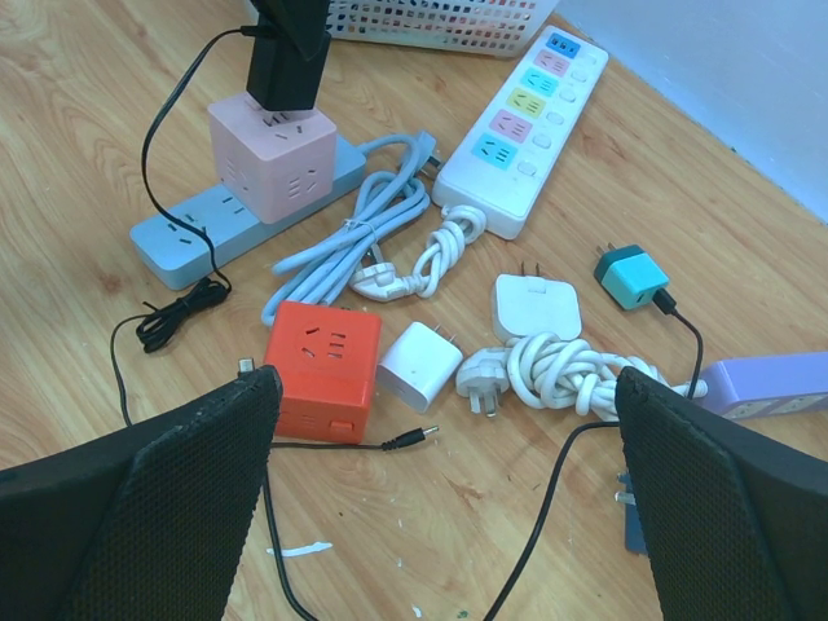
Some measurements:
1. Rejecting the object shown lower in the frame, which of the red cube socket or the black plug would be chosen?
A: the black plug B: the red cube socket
A
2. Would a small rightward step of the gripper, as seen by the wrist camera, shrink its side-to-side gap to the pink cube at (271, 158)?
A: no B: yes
A
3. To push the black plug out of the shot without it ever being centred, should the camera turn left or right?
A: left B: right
B
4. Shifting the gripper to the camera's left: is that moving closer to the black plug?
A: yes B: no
A
